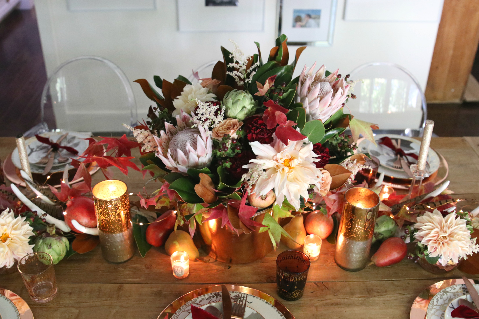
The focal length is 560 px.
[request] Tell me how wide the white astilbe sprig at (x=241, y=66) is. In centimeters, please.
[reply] 9.2 cm
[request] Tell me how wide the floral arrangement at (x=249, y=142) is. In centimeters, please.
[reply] 59.5 cm
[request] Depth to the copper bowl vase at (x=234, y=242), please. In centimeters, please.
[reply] The copper bowl vase at (x=234, y=242) sits about 152.6 cm away.
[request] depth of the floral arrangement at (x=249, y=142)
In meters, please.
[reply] Around 1.387 m.
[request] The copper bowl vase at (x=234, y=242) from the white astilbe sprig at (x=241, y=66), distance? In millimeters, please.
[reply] About 478 mm.
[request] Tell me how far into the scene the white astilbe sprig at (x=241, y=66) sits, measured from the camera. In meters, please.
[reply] Around 1.518 m.
